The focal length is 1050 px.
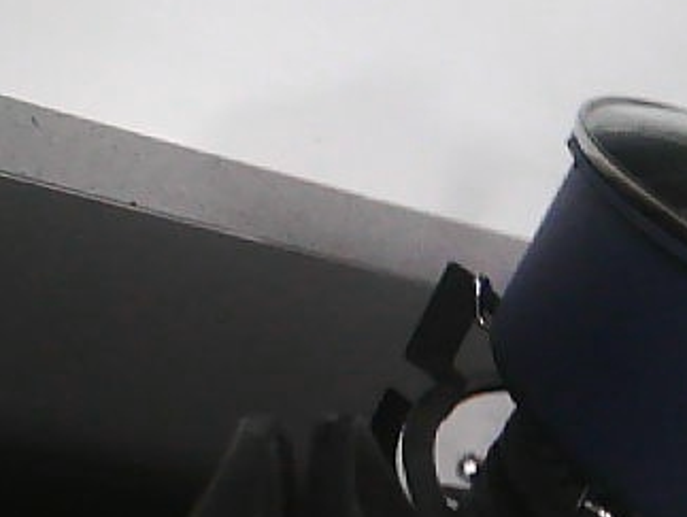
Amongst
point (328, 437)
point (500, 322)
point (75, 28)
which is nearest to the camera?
point (328, 437)

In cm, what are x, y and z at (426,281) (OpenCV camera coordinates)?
(4.4, 1.2, 55.8)

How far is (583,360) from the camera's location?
32.3 cm

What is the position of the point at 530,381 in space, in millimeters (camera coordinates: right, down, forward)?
(60, 40, 345)

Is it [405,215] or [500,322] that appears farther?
[405,215]

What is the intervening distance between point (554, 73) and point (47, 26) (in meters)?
0.28

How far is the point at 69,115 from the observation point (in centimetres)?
56.7

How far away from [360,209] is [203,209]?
0.361ft

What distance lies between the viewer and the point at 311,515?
0.331ft

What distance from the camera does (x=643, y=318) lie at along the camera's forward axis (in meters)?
0.30

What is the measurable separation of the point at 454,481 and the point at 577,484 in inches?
1.83

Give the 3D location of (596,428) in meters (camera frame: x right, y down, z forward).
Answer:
(0.075, 0.050, 0.318)

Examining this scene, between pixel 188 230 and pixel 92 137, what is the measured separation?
0.09 meters

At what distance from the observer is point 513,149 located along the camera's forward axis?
618mm

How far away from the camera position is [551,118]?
609 mm

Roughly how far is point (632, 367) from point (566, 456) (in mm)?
39

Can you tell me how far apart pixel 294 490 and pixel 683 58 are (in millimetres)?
555

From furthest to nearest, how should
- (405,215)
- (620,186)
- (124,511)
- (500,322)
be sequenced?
1. (405,215)
2. (500,322)
3. (124,511)
4. (620,186)

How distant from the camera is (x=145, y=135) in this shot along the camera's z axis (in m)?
0.58

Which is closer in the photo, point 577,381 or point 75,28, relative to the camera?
point 577,381

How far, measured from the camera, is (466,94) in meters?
0.59

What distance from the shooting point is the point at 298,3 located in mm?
552

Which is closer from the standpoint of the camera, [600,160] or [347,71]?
[600,160]
